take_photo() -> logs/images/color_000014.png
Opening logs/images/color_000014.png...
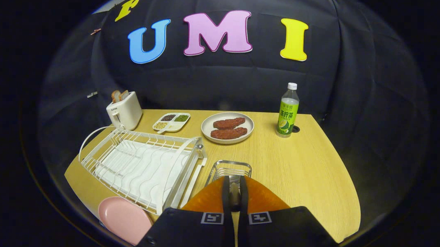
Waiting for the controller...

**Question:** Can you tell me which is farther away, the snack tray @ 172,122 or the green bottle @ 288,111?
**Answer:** The snack tray, it's more distant.

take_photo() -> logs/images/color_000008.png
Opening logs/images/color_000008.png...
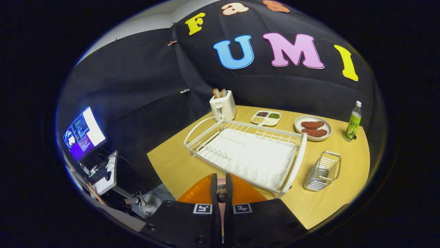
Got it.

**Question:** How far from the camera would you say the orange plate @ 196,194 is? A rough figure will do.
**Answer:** I'd say 8 cm.

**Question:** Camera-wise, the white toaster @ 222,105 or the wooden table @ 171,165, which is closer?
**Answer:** The wooden table sits closer.

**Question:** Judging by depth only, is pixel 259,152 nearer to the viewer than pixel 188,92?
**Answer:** yes

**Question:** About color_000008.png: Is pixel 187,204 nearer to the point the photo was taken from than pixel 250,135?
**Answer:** yes

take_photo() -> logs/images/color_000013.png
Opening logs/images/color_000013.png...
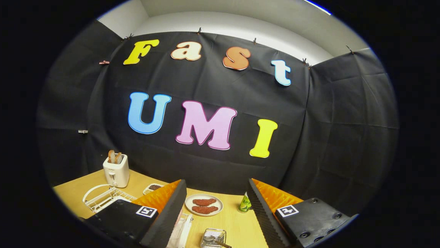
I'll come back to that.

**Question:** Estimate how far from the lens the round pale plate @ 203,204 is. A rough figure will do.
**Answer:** Roughly 50 cm.

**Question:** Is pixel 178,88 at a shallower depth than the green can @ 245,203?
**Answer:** no

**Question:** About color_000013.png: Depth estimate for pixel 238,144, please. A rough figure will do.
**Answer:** Roughly 76 cm from the viewpoint.

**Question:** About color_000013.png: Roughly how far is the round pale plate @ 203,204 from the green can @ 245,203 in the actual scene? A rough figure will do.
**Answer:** Roughly 21 cm.

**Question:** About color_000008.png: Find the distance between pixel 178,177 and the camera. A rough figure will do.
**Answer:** About 37 cm from the camera.

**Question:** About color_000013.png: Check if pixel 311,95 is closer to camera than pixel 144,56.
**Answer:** no

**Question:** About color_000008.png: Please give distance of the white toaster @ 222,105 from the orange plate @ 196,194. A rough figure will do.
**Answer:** Just about 57 cm.

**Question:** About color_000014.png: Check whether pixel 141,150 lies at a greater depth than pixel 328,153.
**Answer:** yes

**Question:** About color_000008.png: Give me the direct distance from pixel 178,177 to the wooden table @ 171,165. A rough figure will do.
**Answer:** It comes to 9 cm.

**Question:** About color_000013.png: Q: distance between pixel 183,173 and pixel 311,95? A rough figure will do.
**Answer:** My estimate is 119 cm.

